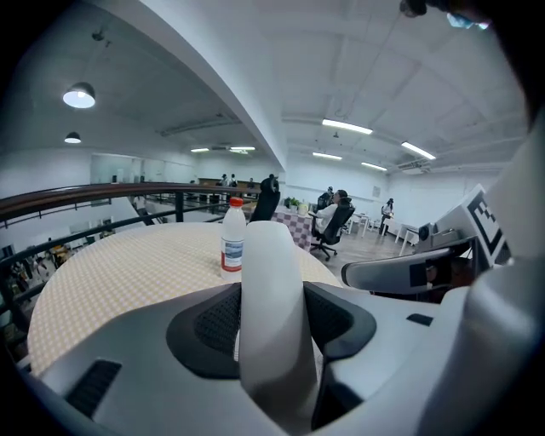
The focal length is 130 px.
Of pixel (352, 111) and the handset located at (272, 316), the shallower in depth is the handset located at (272, 316).
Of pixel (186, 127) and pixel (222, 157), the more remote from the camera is pixel (222, 157).
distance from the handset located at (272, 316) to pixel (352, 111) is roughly 4.5 metres
